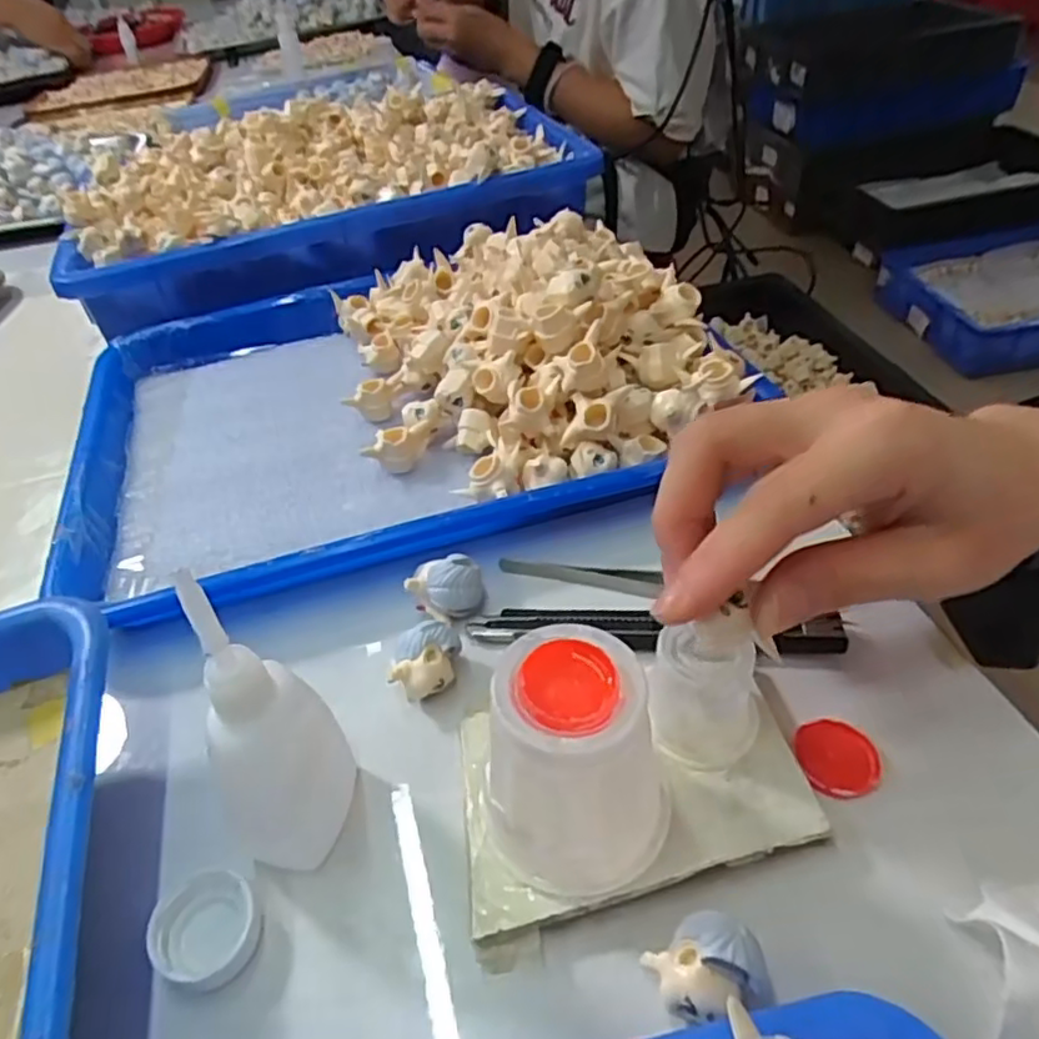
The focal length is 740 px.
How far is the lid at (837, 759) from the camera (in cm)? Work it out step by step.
Endpoints: (796, 757), (881, 758)
Real size ~ 2.7 cm
Apparent size = sqrt((881 - 796)**2 + (758 - 757)**2) = 85 px
Distance from the camera = focal length * real size / apparent size = 740 * 2.7 / 85 = 23.5 cm
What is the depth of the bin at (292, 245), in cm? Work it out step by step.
Endpoints: (59, 297), (574, 133)
Real size ~ 40.8 cm
Apparent size = sqrt((574 - 59)**2 + (297 - 133)**2) = 540 px
Distance from the camera = focal length * real size / apparent size = 740 * 40.8 / 540 = 55.9 cm
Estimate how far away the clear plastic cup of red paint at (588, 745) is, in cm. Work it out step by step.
Endpoints: (559, 624), (590, 899)
Real size ~ 7.7 cm
Apparent size = sqrt((590 - 559)**2 + (899 - 624)**2) = 277 px
Distance from the camera = focal length * real size / apparent size = 740 * 7.7 / 277 = 20.6 cm
